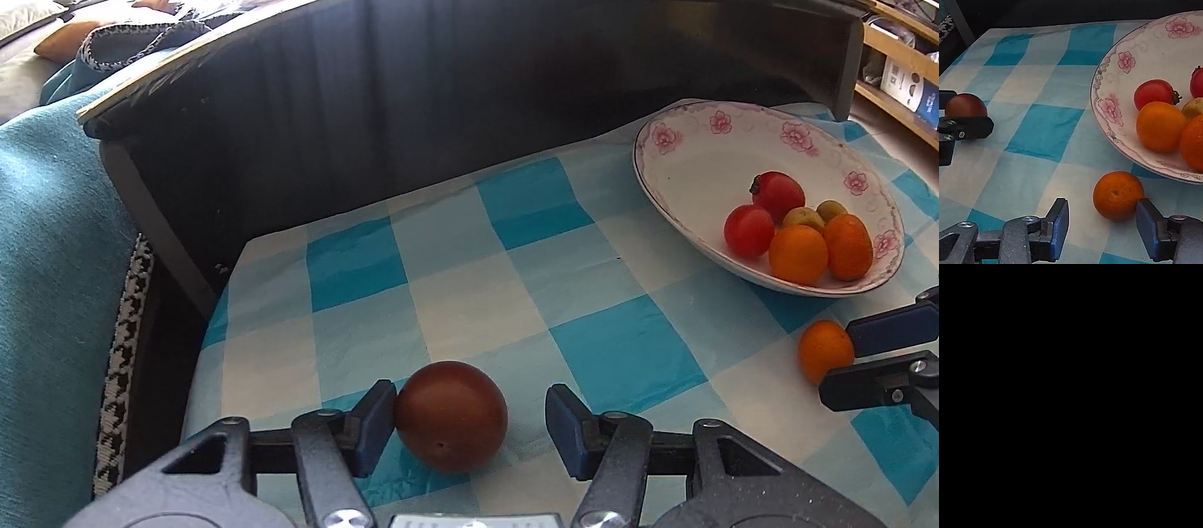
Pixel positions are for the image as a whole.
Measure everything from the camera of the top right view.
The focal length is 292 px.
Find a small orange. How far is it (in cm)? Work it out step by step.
Position in the image: (1118, 195)
Edges: (1104, 217), (1130, 173)
Size in the image = √((1130 - 1104)² + (217 - 173)²) = 51 px
Real size ≈ 3.0 cm
Distance from the camera = focal length · real size / size in the image = 292 · 3.0 / 51 = 17.2 cm
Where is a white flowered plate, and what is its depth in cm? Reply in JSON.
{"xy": [1180, 43], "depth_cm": 24.5}
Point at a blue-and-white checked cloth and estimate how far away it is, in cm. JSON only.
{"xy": [1031, 133], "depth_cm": 23.9}
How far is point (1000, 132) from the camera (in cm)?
24.9
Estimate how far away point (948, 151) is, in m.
0.169
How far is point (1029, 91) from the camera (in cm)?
27.6
